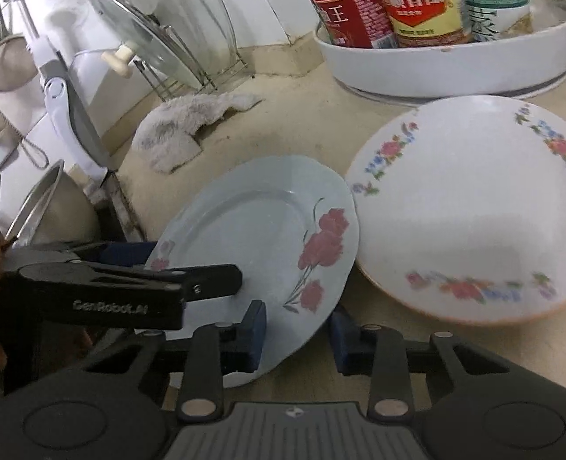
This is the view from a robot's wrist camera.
Query: What is the depth separation between the point at column 266, row 270 and the point at column 316, row 147, the farther of the two? No need to be exact.
Result: roughly 10 centimeters
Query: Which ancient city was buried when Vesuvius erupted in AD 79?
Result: Pompeii was buried by the eruption, along with nearby towns such as Herculaneum.
Query: Depth of the grey cloth at column 186, row 127 from the viewer? No need to be exact.
Result: roughly 38 centimeters
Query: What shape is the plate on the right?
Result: It looks round, though it's partly cut off by the photo's edge.
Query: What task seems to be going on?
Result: Picking up or placing a plate
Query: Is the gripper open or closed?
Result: Partly open, around a plate's edge
